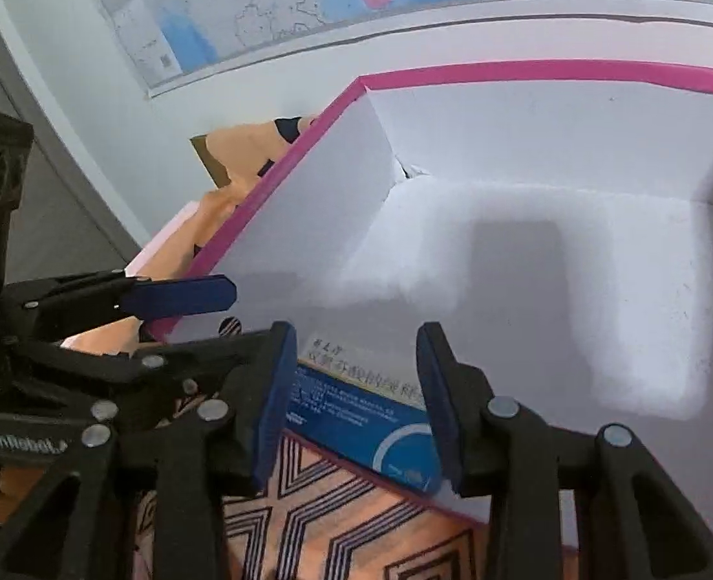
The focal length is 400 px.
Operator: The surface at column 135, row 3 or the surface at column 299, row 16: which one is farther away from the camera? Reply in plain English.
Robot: Comparing the surface at column 299, row 16 and the surface at column 135, row 3, the more distant object is the surface at column 135, row 3.
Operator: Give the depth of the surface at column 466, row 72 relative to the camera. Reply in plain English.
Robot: The surface at column 466, row 72 has a depth from the camera of 229 millimetres.
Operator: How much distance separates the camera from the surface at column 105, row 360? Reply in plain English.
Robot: The distance from the camera to the surface at column 105, row 360 is 101 millimetres.
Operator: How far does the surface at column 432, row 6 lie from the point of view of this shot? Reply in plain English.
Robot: Looking through the camera, the surface at column 432, row 6 is about 240 millimetres away.
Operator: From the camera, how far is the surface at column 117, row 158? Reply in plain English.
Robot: The surface at column 117, row 158 is at a depth of 917 millimetres.
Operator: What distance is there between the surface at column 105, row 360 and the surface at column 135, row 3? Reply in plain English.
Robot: Taking depth into account, the surface at column 105, row 360 and the surface at column 135, row 3 are 562 millimetres apart.
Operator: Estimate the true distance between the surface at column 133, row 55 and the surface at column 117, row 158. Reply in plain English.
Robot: The estimated distance from the surface at column 117, row 158 to the surface at column 133, row 55 is 516 millimetres.
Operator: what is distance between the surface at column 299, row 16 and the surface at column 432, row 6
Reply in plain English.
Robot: The segment joining the surface at column 299, row 16 and the surface at column 432, row 6 has a length of 136 millimetres.
